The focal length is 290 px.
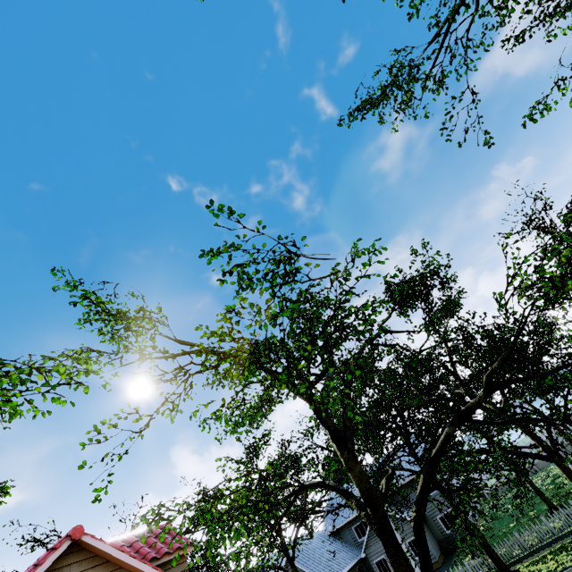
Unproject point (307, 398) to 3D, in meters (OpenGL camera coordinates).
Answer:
(0.56, -2.84, -7.25)

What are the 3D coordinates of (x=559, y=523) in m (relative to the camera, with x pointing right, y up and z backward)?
(18.09, -15.73, -18.95)

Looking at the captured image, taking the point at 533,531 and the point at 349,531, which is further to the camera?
the point at 349,531

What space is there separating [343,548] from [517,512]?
57.3ft

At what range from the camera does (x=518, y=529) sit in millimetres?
22156

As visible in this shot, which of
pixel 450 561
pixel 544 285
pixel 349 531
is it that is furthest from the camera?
pixel 349 531

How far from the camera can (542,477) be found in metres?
30.5

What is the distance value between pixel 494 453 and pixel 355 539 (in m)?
33.5

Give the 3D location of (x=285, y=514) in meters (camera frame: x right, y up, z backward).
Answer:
(-0.02, -8.00, -10.02)

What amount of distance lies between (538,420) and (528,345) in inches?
291

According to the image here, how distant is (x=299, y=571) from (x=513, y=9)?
43.2m

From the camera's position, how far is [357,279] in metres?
7.06

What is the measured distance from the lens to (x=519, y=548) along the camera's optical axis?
18.6 meters

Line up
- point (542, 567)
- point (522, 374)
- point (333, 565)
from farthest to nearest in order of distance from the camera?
point (333, 565), point (542, 567), point (522, 374)

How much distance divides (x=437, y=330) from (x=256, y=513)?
31.4ft

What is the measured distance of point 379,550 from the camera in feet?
91.8

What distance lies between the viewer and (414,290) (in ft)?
37.2

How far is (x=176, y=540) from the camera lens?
6.81 m

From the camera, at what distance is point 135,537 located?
10.5 meters

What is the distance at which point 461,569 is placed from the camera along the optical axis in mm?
21516

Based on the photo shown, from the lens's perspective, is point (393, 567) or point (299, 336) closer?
point (299, 336)

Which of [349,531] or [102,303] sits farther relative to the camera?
[349,531]

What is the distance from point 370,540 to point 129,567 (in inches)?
1158
